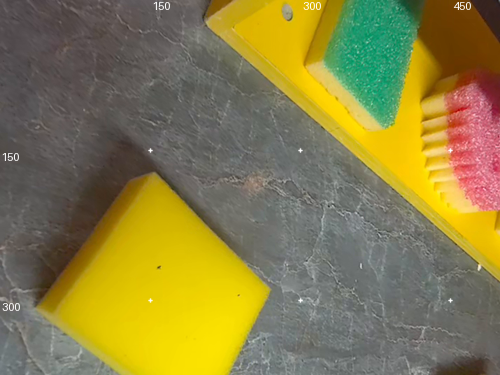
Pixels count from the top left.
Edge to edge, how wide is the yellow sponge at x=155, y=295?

From the image, the width of the yellow sponge at x=155, y=295 is estimated at 8.7 centimeters.

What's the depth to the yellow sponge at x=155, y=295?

The scene depth at the yellow sponge at x=155, y=295 is 20.3 centimeters.

